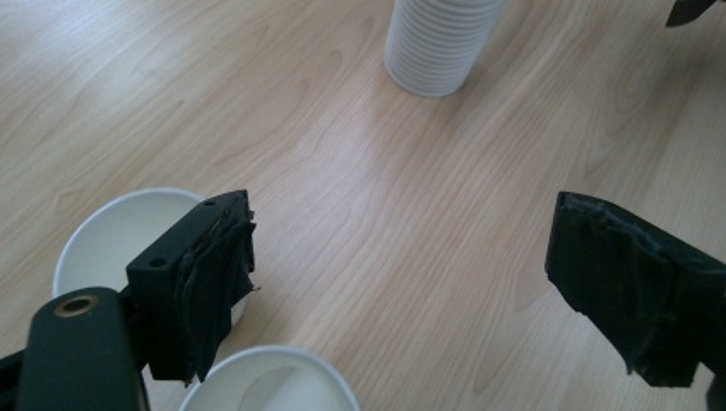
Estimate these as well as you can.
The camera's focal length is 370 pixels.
<question>Checking: how far is pixel (33, 281) from my camera right now (cm)?</question>
<answer>22.1</answer>
<question>How far is pixel (216, 17) from pixel (391, 43) (cm)?</question>
<answer>15.5</answer>
<question>Tell me how far it is between pixel (661, 83) and pixel (33, 281). (Unit: cm)</question>
<answer>50.5</answer>
